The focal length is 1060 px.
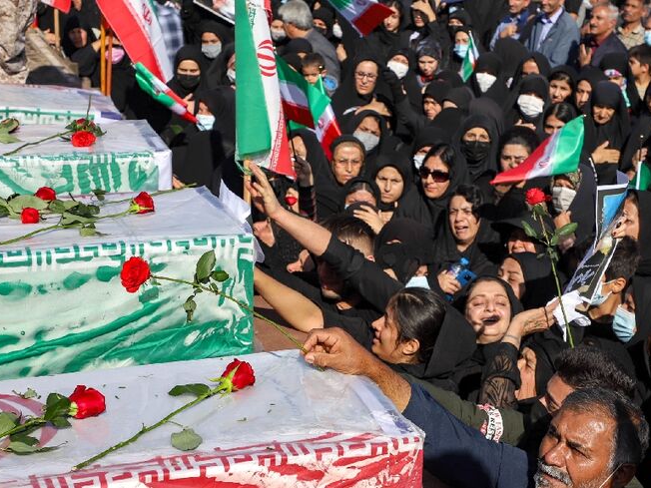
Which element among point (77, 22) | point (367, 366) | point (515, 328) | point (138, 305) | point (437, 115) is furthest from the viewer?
point (77, 22)

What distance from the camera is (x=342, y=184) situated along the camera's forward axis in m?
6.80

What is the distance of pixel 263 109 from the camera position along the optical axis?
4706 mm

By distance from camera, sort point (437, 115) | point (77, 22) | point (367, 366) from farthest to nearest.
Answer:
point (77, 22) → point (437, 115) → point (367, 366)

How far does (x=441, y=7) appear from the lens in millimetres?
12747

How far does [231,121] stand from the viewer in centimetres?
739

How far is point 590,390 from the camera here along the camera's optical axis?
2.86 metres

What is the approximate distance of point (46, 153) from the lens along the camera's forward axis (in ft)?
14.4

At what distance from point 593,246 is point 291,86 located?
250cm

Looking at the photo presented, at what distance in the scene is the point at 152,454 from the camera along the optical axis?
2270 millimetres

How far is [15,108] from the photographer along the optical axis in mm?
5106

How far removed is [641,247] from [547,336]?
1.53 m

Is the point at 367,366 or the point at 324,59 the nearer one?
the point at 367,366

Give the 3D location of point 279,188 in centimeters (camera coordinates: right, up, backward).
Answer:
(-28, 34, -638)

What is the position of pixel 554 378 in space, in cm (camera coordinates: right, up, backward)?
(76, -45, -349)

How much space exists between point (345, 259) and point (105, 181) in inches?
41.6

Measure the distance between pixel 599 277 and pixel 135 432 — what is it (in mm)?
2598

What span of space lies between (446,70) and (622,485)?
7.22 m

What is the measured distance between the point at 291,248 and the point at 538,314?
5.22ft

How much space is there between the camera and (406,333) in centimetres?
379

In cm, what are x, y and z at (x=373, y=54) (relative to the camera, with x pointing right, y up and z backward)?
(44, 173, -967)

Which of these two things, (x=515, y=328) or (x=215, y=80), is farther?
(x=215, y=80)
